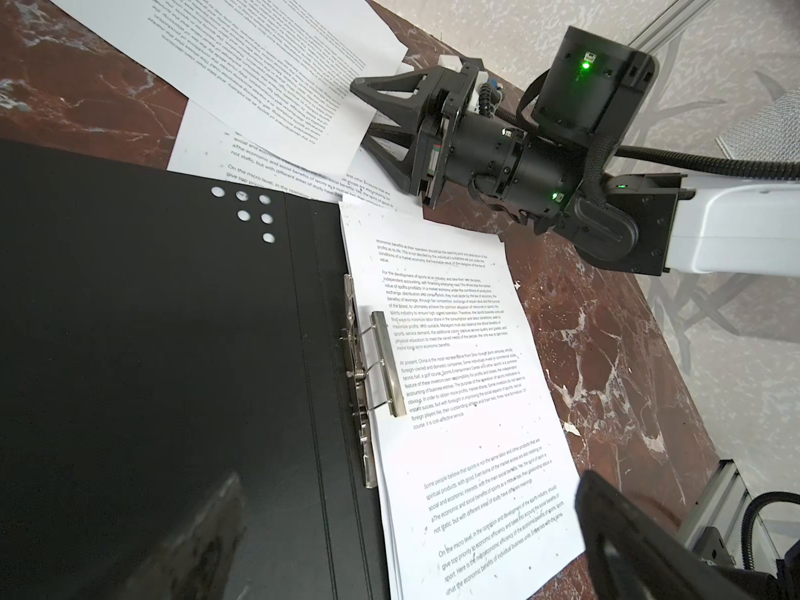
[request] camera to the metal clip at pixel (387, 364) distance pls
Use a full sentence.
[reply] The depth of the metal clip at pixel (387, 364) is 8.9 in.
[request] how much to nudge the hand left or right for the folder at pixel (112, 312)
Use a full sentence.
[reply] Lining my fingers up with the folder at pixel (112, 312) takes a sideways move of 5.8 in to the left.
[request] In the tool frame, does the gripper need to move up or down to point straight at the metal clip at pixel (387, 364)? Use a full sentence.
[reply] In the end effector's frame, the vertical direction toward the metal clip at pixel (387, 364) is down.
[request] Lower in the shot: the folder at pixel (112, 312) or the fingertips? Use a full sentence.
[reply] The fingertips are lower in the shot.
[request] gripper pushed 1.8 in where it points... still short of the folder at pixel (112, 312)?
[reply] yes
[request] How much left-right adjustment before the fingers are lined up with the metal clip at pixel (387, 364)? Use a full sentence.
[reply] With respect to the gripper tips, the lateral displacement of the metal clip at pixel (387, 364) is 0.5 in to the left.
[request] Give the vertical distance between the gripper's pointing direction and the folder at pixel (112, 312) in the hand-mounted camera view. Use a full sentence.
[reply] Seen from the wrist camera, the folder at pixel (112, 312) sits off the gripper axis vertically, at 0.2 in up.
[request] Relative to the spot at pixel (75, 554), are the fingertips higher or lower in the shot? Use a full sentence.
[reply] The fingertips are higher in the shot.
